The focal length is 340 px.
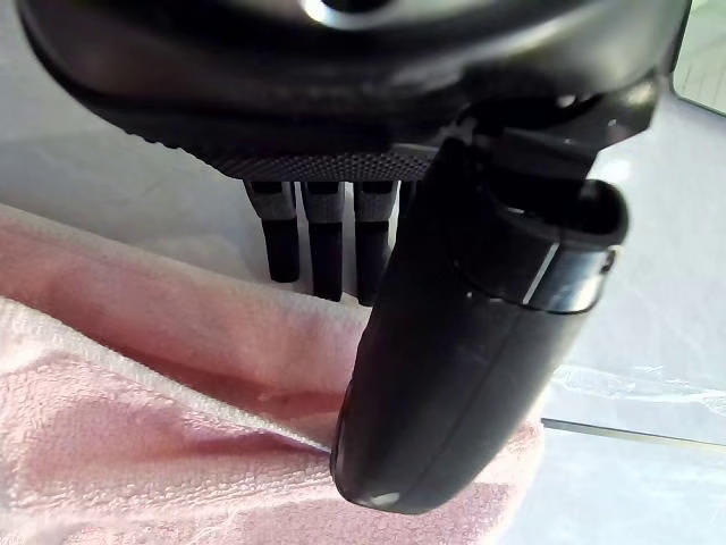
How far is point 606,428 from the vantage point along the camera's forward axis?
0.25 meters

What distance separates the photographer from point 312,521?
109mm

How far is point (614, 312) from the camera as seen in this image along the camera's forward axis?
0.24 metres

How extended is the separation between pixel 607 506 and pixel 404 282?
29.2 cm

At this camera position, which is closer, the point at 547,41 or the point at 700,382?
the point at 547,41

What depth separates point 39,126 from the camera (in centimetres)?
17.1

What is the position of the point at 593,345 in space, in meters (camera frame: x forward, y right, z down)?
(0.237, 0.144, 0.039)

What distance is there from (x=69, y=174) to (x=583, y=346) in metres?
0.31

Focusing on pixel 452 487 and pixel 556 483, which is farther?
pixel 556 483

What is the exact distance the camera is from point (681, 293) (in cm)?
24.4

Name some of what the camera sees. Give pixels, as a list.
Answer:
- cloth (136, 454)

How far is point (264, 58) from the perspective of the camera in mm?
42

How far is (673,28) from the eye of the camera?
4.6cm

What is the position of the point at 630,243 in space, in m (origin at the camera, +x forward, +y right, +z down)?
(0.233, 0.165, -0.030)

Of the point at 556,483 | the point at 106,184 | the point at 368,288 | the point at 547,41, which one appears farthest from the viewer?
the point at 556,483

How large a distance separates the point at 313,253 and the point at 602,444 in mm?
243

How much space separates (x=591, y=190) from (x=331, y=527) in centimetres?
11.8

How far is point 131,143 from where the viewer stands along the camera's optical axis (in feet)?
0.59
